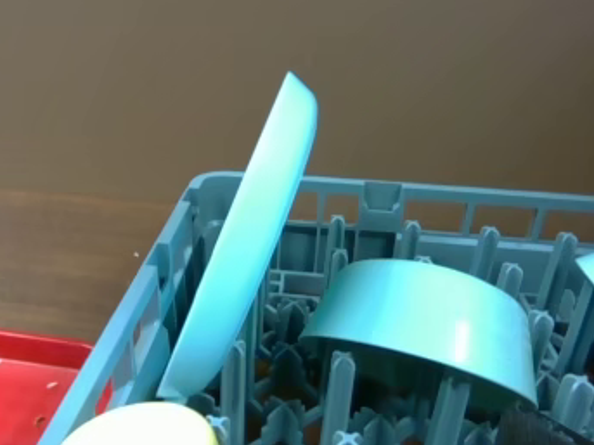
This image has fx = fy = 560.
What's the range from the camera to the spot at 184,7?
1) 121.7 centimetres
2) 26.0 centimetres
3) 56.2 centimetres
3
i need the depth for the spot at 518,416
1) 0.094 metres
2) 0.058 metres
1
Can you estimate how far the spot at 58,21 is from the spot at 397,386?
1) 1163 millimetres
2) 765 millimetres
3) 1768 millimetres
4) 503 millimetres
4
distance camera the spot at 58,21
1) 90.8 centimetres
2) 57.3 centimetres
2
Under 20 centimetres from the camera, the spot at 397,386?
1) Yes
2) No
2
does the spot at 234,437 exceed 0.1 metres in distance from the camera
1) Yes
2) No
1
